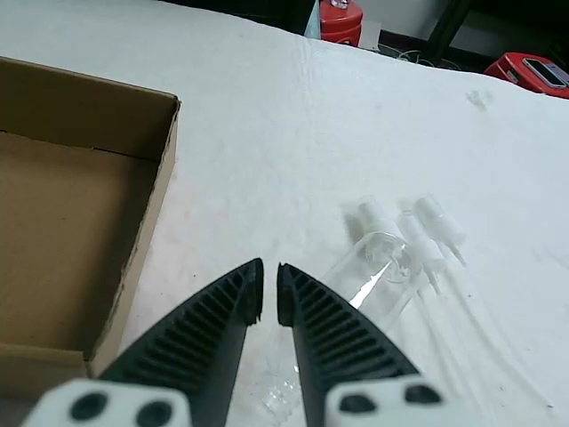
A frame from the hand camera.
Is the spot at column 400, row 39 more in the foreground than the spot at column 26, row 199? (Y/N) N
Determine whether the spot at column 380, row 15 or the spot at column 522, row 394 is closer to the camera. spot at column 522, row 394
What distance is the spot at column 372, row 254 from the camera at (inches)? 9.9
Depth reading at the spot at column 261, row 213 (inches)? 10.2
Work out how far the spot at column 441, row 223 is from the camera's viewpoint. [inches] 10.7
